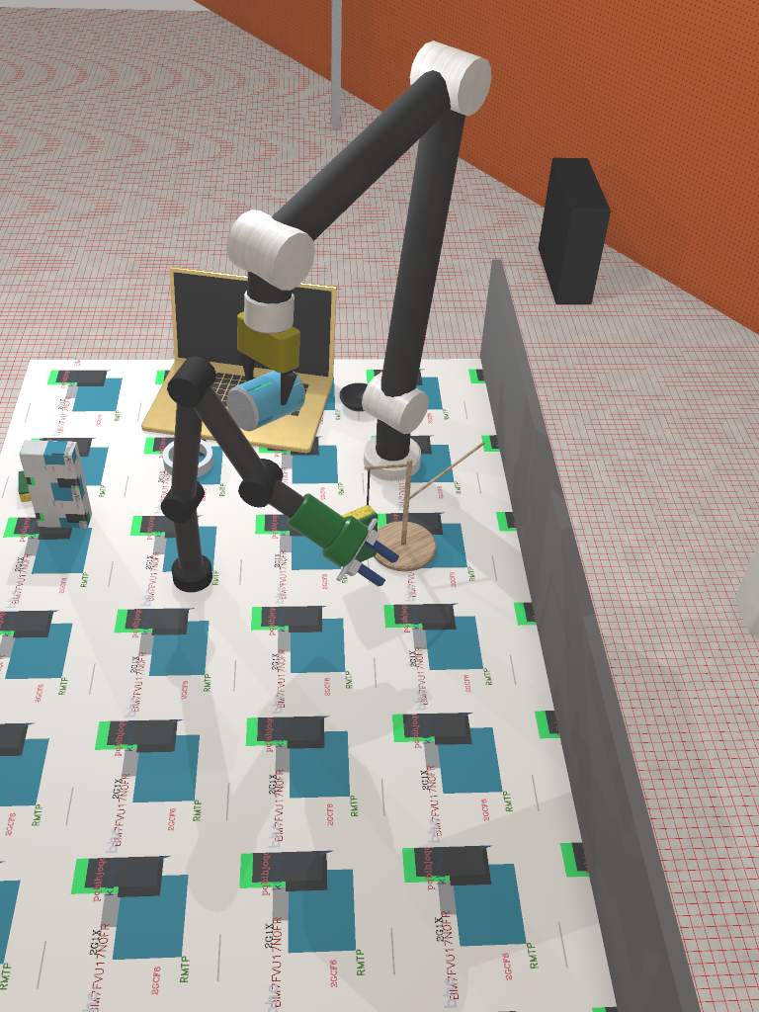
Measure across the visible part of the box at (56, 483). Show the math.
True size: about 10.2 cm
Endpoints: (28, 490), (84, 478)
Size in the image = sqrt((84 - 28)^2 + (490 - 478)^2) = 57 px
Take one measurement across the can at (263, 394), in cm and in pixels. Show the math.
True size: about 7.0 cm
Endpoints: (257, 378), (274, 419)
Size in the image = sqrt((274 - 257)^2 + (419 - 378)^2) = 44 px
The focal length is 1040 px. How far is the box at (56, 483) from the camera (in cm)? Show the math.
Distance = focal length * true size / size in the image = 1040 * 10.2 / 57 = 186.1 cm
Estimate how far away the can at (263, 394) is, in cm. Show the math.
Distance = focal length * true size / size in the image = 1040 * 7.0 / 44 = 165.5 cm
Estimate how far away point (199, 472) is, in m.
2.059
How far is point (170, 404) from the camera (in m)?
2.207
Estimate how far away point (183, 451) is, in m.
1.625
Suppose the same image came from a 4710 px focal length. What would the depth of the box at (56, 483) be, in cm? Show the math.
Distance = focal length * true size / size in the image = 4710 * 10.2 / 57 = 842.8 cm
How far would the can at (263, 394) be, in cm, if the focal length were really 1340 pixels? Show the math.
Distance = focal length * true size / size in the image = 1340 * 7.0 / 44 = 213.2 cm
